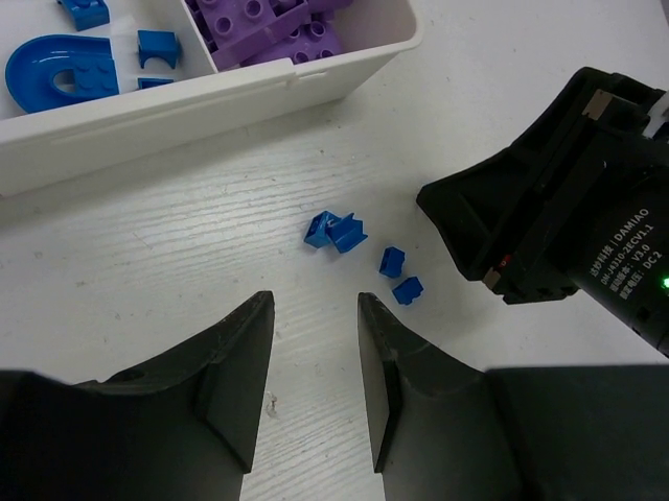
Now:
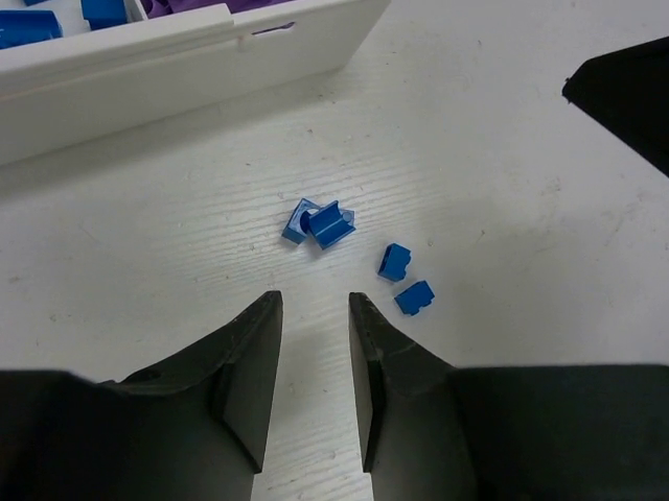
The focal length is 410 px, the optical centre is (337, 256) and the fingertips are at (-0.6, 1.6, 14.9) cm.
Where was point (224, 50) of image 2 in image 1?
[274, 89]
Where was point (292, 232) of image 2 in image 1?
[316, 239]
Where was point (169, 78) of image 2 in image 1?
[226, 111]
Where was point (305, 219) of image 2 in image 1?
[327, 228]
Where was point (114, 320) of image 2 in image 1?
[170, 318]
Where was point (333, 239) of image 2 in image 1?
[350, 245]
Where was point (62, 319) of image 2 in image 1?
[125, 318]
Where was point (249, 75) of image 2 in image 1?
[280, 105]
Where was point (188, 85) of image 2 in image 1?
[235, 114]
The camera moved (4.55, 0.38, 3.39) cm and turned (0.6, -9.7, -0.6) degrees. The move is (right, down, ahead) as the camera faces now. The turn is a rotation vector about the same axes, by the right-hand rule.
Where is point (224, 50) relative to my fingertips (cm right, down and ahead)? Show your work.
In image 1: (274, 89)
Lens distortion: small
Without the rotation = (274, 89) rotated by (-0.6, 9.7, 0.6) degrees = (346, 96)
Disparity in x = 346 − 224 = 122 px
Pixels from centre = 346 − 337 = 9 px
Depth = (focal length × move right − pixels from centre × move ahead) / disparity = (410 × 4.55 − 9 × 3.39) / 122 = (1865.5 − 30.51) / 122 = 1834.99 / 122 = 15.0 cm
Right of the camera = (x − centre x) × depth / focal length = (224 − 337) × 15.0 / 410 = -4.1 cm
Down from the camera = (y − centre y) × depth / focal length = (50 − 256) × 15.0 / 410 = -7.5 cm
From the fingertips = (right, down, depth) − fingertips = (-4.1, -7.5, 15.0) − (-0.6, 1.6, 14.9) = (-3.5, -9.1, 0.1) cm
Between the fingers? no
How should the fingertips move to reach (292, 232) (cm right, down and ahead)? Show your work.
In image 1: (316, 239)
Lens distortion: small
Without the rotation = (316, 239) rotated by (-0.6, 9.7, 0.6) degrees = (386, 243)
Disparity in x = 386 − 292 = 94 px
Pixels from centre = 386 − 337 = 49 px
Depth = (focal length × move right − pixels from centre × move ahead) / disparity = (410 × 4.55 − 49 × 3.39) / 94 = (1865.5 − 166.11) / 94 = 1699.39 / 94 = 18.1 cm
Right of the camera = (x − centre x) × depth / focal length = (292 − 337) × 18.1 / 410 = -2.0 cm
Down from the camera = (y − centre y) × depth / focal length = (232 − 256) × 18.1 / 410 = -1.1 cm
From the fingertips = (right, down, depth) − fingertips = (-2.0, -1.1, 18.1) − (-0.6, 1.6, 14.9) = (-1.4, -2.7, 3.2) cm
Between the fingers? no
